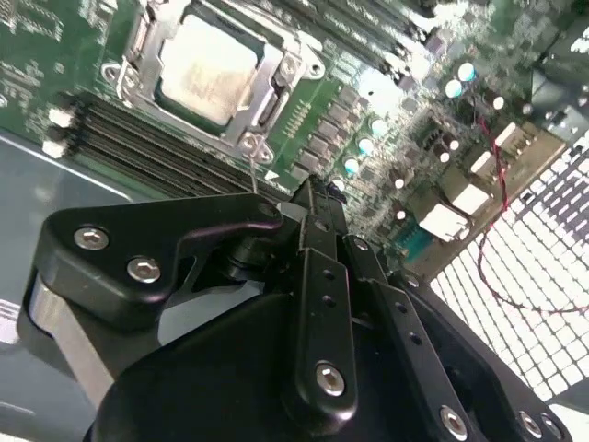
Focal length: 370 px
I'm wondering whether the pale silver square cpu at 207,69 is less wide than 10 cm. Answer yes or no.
yes
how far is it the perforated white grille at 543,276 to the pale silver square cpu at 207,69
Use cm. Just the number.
18.1
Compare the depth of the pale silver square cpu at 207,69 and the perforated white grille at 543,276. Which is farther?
pale silver square cpu
